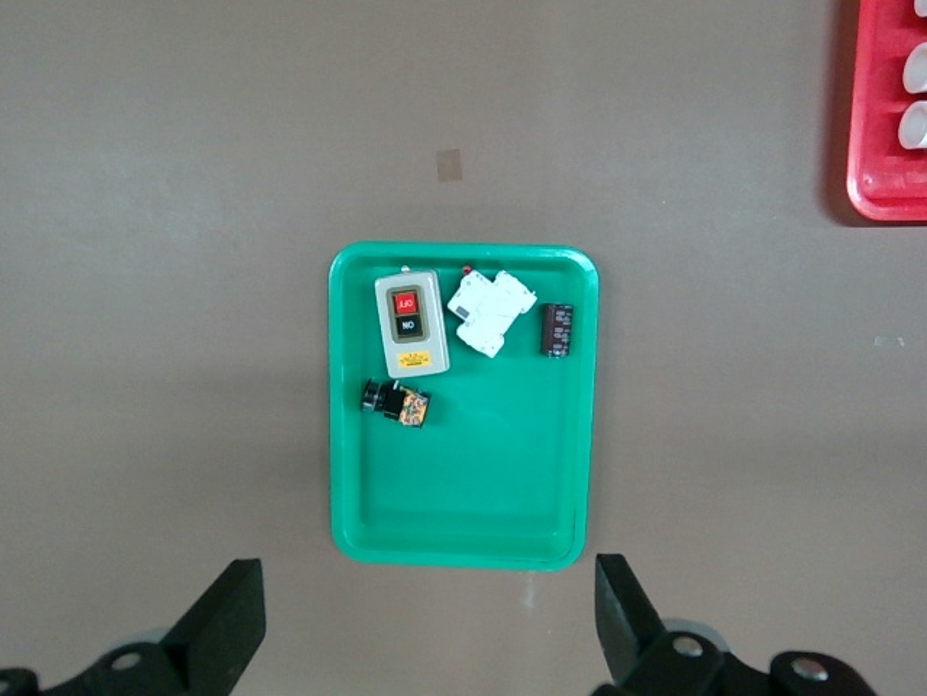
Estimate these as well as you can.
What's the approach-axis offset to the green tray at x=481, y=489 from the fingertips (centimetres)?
That'd be 43.0 cm.
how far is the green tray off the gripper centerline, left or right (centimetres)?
Close to 2.4 cm right.
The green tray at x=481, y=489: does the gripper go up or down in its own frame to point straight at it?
Shift down.
